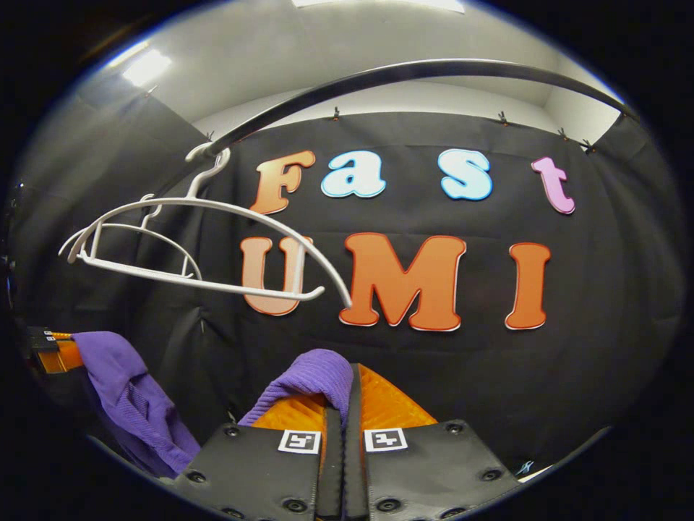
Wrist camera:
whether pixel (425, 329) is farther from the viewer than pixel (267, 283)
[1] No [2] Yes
[1] No
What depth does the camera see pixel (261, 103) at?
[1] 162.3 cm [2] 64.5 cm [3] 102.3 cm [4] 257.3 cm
[1] 162.3 cm
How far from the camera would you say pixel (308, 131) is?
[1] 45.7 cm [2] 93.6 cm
[2] 93.6 cm
